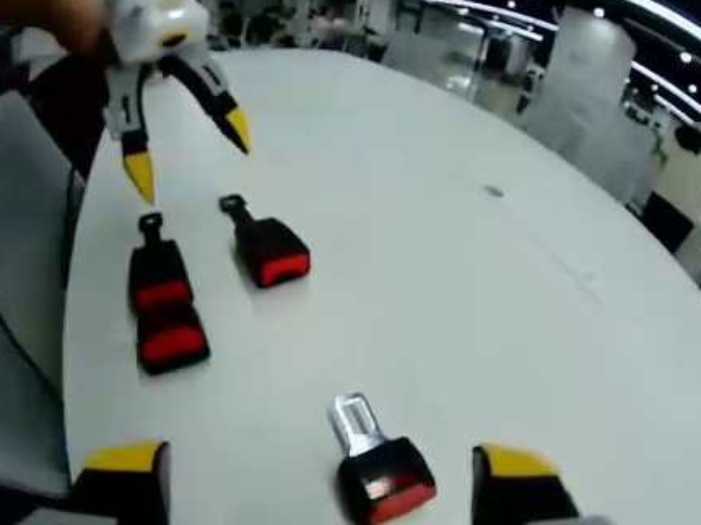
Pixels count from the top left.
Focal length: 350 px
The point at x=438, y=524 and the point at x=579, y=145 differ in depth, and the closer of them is the point at x=438, y=524.
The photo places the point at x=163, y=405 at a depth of 8 inches.
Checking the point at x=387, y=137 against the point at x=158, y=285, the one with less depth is the point at x=158, y=285.
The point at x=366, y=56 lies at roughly 167 inches from the camera.
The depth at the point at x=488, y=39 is 143 inches.
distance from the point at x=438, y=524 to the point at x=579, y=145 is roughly 109 inches
